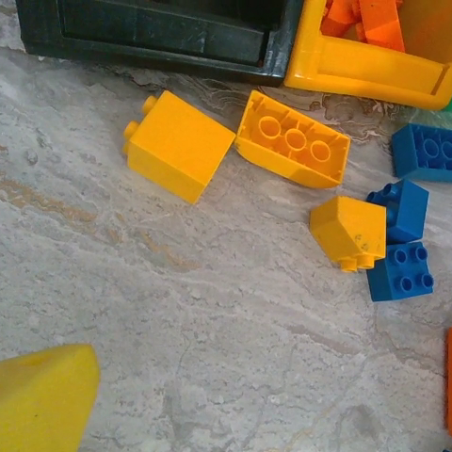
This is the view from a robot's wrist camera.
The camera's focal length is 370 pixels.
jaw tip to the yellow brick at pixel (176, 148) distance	11cm
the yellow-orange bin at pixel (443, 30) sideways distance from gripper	10cm right
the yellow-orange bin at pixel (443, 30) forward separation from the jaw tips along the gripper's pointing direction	20cm
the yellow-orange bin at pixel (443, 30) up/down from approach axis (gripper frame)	8cm up
